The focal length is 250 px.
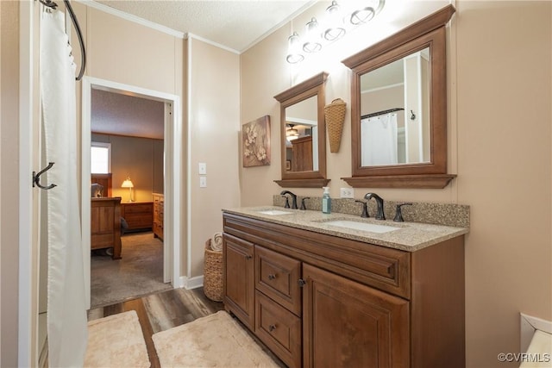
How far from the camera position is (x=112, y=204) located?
3498 mm

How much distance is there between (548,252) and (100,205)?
4238 mm

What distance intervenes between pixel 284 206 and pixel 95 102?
140 inches

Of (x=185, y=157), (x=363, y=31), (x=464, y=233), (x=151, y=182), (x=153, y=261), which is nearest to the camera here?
(x=464, y=233)

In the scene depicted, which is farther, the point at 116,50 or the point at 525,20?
the point at 116,50

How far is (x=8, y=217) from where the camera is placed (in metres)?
0.97

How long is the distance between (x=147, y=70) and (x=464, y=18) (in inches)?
99.6

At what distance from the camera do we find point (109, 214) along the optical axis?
138 inches

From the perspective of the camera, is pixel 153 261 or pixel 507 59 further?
pixel 153 261

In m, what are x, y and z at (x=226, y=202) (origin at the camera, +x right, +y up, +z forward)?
(-0.57, -0.21, 2.91)

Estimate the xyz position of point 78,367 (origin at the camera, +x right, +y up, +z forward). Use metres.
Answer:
(-1.06, -0.99, 1.35)

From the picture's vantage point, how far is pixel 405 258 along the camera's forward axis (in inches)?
35.9

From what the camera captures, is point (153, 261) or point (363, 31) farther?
point (153, 261)

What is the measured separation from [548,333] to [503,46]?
4.06 feet

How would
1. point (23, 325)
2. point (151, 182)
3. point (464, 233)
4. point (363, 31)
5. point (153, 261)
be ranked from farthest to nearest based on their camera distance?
point (151, 182) → point (153, 261) → point (363, 31) → point (464, 233) → point (23, 325)

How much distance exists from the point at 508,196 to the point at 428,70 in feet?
2.45

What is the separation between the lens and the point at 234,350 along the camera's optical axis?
64.0 inches

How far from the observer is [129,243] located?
4.64 meters

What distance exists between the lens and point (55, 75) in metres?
1.26

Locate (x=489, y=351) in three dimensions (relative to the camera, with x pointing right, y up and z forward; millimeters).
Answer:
(994, -779, 1171)

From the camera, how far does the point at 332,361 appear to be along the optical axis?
45.2 inches

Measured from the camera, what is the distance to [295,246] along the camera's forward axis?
4.51ft

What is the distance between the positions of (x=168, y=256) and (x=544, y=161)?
2953 mm
